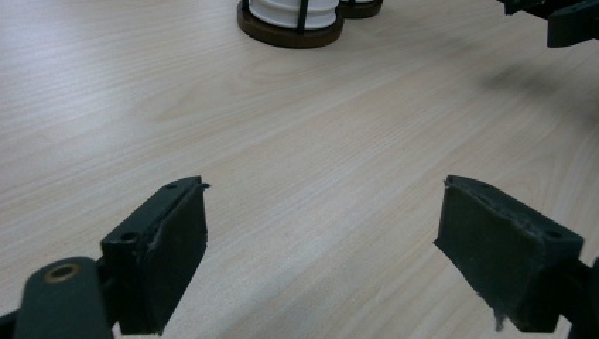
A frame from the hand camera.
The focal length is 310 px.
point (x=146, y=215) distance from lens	71 millimetres.
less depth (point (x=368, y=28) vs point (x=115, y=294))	Point (x=115, y=294).
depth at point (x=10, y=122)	178 millimetres.
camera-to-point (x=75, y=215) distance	143 millimetres.
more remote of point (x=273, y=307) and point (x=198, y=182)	Point (x=273, y=307).
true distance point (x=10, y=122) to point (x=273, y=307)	187 millimetres.
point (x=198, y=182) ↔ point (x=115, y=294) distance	37 millimetres.
